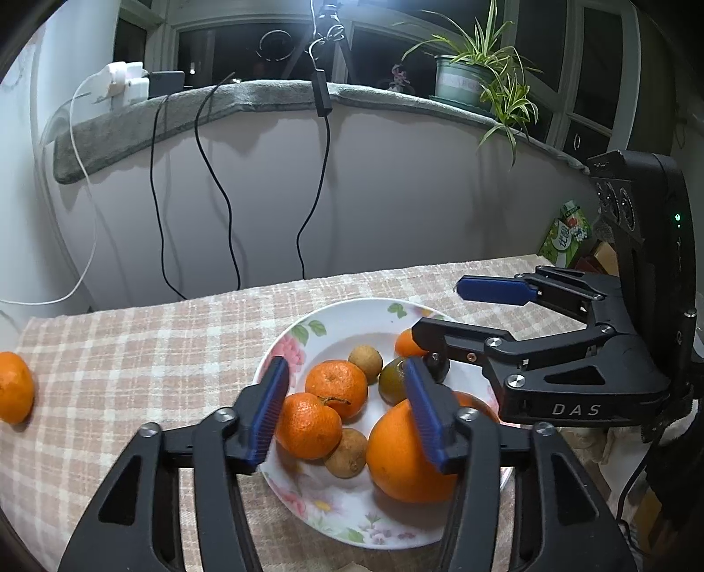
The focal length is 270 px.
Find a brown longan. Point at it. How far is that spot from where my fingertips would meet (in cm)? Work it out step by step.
Where the fingertips would meet: pixel (346, 362), depth ≈ 13.1 cm
Brown longan: pixel (366, 362), depth ≈ 17.5 cm
Forward = object depth − fingertip depth = 17.5 − 13.1 = 4.4 cm
Right of the fingertips ≈ 1.3 cm
Down from the fingertips ≈ 1.2 cm
Distance = √(forward² + right² + down²) = √(4.4² + 1.3² + 1.2²) = 4.7 cm
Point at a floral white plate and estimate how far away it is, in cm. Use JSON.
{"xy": [352, 317], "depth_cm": 20.4}
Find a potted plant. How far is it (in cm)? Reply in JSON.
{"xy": [467, 84], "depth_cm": 36.0}
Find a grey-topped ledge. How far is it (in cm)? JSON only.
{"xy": [264, 97], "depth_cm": 26.1}
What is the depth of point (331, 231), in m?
0.444
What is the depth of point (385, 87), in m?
0.849
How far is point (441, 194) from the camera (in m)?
0.456
